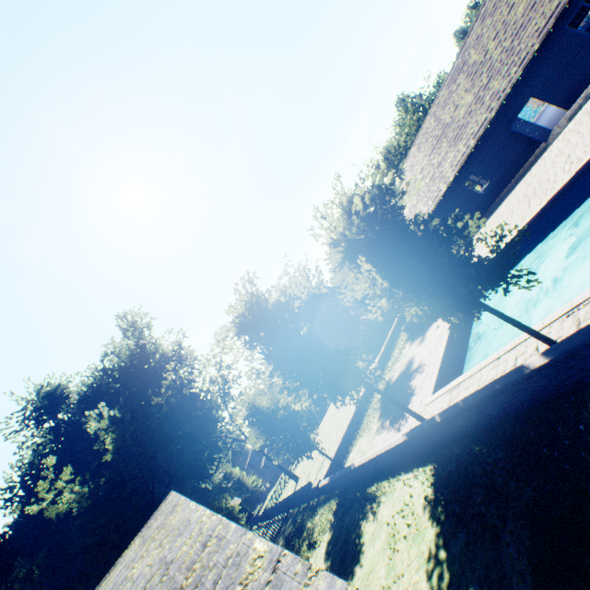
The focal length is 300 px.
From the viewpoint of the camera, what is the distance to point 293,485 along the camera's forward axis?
36.0m

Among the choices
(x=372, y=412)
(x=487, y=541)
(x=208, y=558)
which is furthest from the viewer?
(x=372, y=412)

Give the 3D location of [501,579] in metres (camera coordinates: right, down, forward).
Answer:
(3.47, 4.79, 4.96)

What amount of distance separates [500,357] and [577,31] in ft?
62.6

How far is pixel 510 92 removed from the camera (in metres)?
18.0

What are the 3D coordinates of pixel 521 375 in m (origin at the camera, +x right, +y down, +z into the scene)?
(4.75, 1.69, 6.19)

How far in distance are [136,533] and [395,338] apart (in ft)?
95.6

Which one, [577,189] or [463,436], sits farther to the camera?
[577,189]

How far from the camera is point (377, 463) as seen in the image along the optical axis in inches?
480

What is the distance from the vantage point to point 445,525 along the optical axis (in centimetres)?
696

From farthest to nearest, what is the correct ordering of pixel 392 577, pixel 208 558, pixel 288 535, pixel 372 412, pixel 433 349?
pixel 288 535, pixel 372 412, pixel 433 349, pixel 392 577, pixel 208 558

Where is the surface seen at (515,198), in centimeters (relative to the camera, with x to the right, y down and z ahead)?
(1281, -559, 1711)

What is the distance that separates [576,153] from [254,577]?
17869 mm

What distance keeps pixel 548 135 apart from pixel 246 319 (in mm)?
21403

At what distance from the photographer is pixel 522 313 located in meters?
14.5

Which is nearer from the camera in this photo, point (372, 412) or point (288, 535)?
point (372, 412)

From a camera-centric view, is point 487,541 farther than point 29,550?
No

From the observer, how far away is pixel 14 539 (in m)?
27.0

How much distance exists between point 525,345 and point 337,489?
44.8 feet

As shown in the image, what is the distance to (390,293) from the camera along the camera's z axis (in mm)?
6258

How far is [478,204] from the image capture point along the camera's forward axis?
22.5 meters

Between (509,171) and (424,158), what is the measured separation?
6986 mm

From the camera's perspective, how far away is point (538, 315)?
42.4 feet
